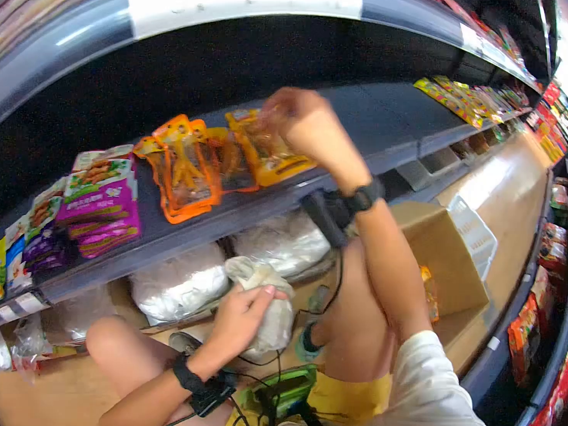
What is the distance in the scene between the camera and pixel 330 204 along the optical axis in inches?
9.97

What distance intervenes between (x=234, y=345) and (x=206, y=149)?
321mm

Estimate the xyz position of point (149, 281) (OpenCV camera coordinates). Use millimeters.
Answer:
(-318, 165, 481)

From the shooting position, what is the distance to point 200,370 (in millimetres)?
233

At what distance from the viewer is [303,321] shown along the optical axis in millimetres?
664

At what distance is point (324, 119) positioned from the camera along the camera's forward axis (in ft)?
0.785

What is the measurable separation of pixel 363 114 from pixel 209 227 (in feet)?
1.507

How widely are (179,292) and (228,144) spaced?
33.7cm

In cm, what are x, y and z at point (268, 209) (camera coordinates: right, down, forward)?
(-2.6, -0.6, 39.5)

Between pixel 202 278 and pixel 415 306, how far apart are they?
0.412 meters

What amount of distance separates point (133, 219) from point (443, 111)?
875 millimetres

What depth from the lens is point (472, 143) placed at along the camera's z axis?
1054 millimetres

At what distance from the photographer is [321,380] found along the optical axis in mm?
364

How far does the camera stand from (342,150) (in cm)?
23.8

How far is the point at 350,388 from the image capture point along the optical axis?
0.976 feet

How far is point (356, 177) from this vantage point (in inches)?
9.44

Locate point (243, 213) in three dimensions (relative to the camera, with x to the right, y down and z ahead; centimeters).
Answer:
(-6.5, 0.1, 38.4)
